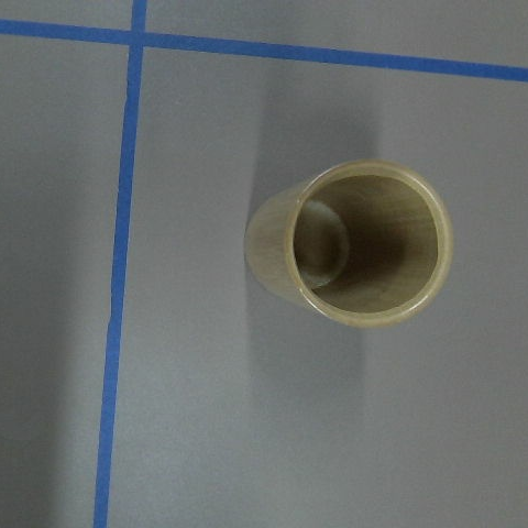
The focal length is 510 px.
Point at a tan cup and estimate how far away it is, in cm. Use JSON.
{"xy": [351, 244], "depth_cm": 36.1}
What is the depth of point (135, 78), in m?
0.363
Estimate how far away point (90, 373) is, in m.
0.371
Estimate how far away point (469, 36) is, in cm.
36.9
